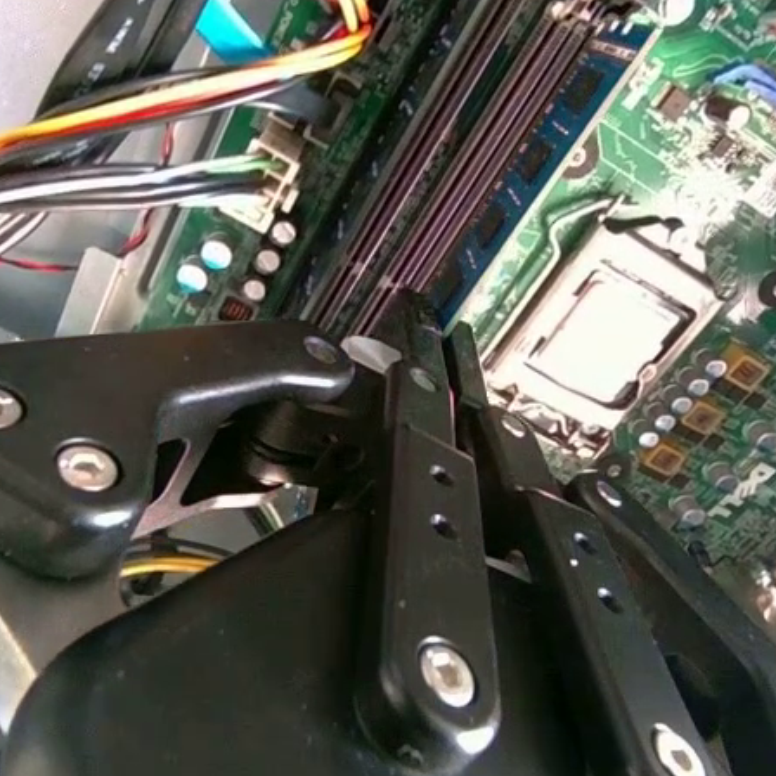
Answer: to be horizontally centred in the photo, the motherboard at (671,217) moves left.
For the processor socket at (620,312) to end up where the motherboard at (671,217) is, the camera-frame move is 10mm to the right, 24mm up and 10mm back.
